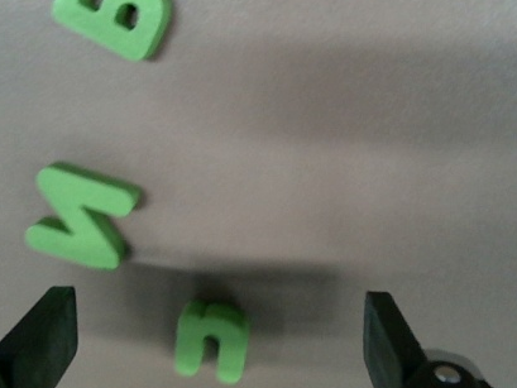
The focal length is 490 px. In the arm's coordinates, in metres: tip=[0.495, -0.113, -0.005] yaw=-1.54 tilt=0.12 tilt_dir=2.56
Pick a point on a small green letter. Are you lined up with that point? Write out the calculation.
Small green letter: pixel (233, 341)
Going straight down, the gripper lands at: (221, 314)
Offset right in the image ≈ 0.005 m
Offset up in the image ≈ -0.007 m
Image right, in the arm's axes = (cos(yaw), sin(yaw)) = (cos(-1.54), sin(-1.54)) = (0.031, -1.000)
Image up, in the arm's axes = (-sin(yaw), cos(yaw)) = (1.000, 0.031)
Move = offset right * image right + offset up * image up = 0.005 * (0.031, -1.000) + (-0.007) * (1.000, 0.031) = (-0.007, -0.005) m
Goal = tip + move = (0.495, -0.113) + (-0.007, -0.005) = (0.488, -0.118) m
Length of the move = sqrt((-0.007)^2 + (-0.005)^2) = 0.009 m
Lined up (within 0.02 m)? 0.009 < 0.02, so yes
